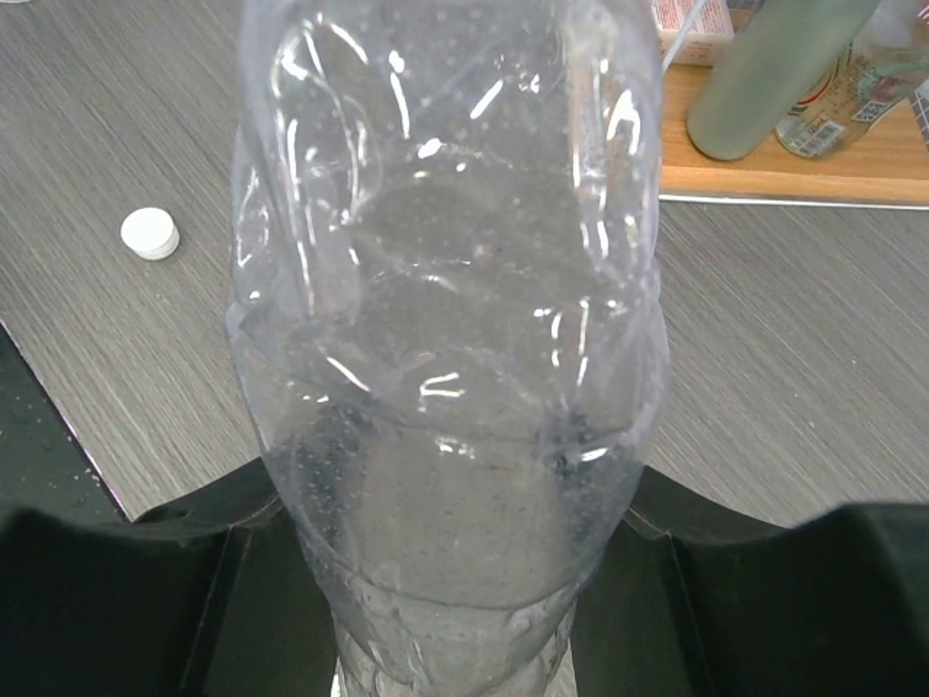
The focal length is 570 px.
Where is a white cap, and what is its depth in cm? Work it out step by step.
Position in the image: (150, 233)
Edge pixels: (132, 213), (172, 253)
Apparent size = √((172 − 132)² + (253 − 213)²) = 57 px
Actual size ≈ 3.4 cm
Depth = focal length × actual size / apparent size = 570 × 3.4 / 57 = 34.0 cm
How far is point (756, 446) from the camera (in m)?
0.375
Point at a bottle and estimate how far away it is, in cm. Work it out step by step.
Position in the image: (791, 39)
Edge pixels: (739, 33), (806, 89)
Apparent size = √((806 − 739)² + (89 − 33)²) = 87 px
Actual size ≈ 5.6 cm
Depth = focal length × actual size / apparent size = 570 × 5.6 / 87 = 36.7 cm
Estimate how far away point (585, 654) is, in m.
0.106
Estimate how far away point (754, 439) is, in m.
0.376
